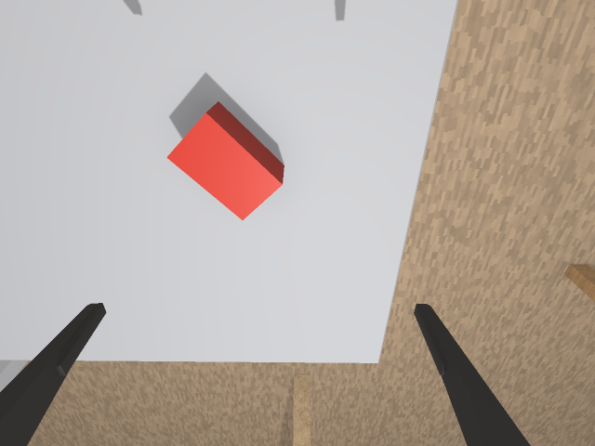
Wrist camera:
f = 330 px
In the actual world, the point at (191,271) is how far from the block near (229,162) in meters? 0.149 meters
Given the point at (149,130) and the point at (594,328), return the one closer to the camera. the point at (149,130)
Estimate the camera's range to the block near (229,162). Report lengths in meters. 0.230 meters
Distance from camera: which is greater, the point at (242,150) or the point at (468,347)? the point at (468,347)
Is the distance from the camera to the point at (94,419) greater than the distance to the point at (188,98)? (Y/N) Y
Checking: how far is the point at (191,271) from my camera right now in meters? 0.331 meters
